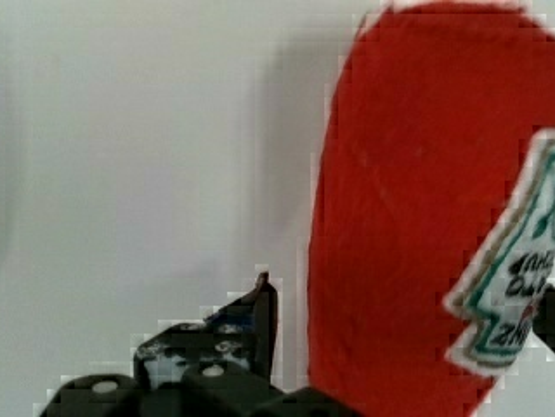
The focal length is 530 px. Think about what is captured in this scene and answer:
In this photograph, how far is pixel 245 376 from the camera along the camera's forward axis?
10.1 cm

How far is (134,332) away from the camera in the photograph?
0.181m

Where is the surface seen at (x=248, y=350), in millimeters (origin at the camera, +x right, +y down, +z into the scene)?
(-6, 30, 114)

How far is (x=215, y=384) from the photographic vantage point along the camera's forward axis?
0.098 meters

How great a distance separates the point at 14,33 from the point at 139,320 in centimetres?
10.4

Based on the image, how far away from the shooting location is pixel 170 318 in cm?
18.1

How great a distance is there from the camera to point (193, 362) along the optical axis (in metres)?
0.107

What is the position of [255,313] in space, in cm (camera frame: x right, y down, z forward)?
(-0.5, 2.6, 13.2)

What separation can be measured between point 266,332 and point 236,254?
58 mm

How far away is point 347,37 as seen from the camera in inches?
6.81

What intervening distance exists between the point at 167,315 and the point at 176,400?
8.0 centimetres

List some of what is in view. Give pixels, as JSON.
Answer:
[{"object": "ketchup", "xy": [434, 216]}]

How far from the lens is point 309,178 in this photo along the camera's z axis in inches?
6.95

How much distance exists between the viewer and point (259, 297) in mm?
143
